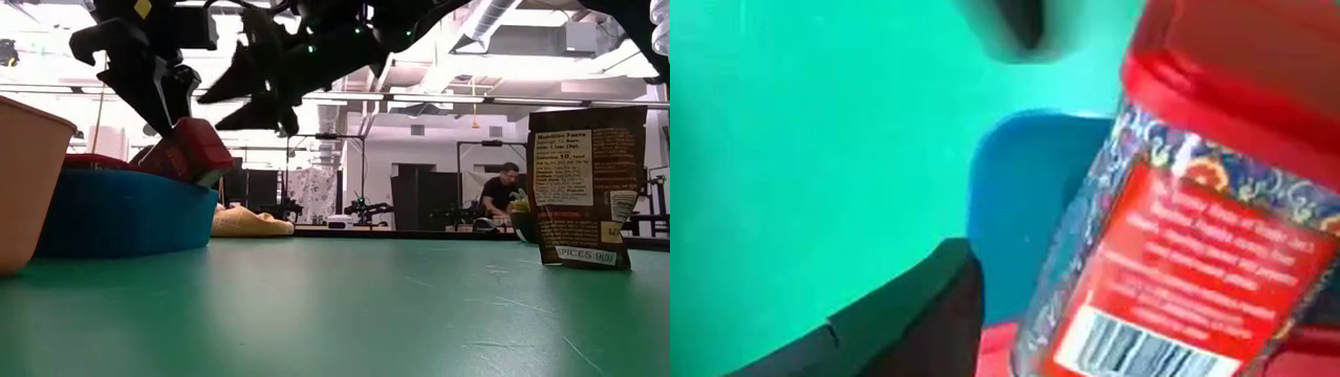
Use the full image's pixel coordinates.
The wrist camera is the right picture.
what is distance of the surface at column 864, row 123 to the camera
About 26.9 centimetres
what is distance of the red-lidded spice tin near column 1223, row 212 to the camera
About 9.4 centimetres
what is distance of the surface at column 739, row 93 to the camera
About 28.9 centimetres
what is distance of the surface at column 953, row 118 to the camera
About 25.6 centimetres
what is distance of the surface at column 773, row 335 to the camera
About 28.3 centimetres
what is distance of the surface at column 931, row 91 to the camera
About 26.0 centimetres
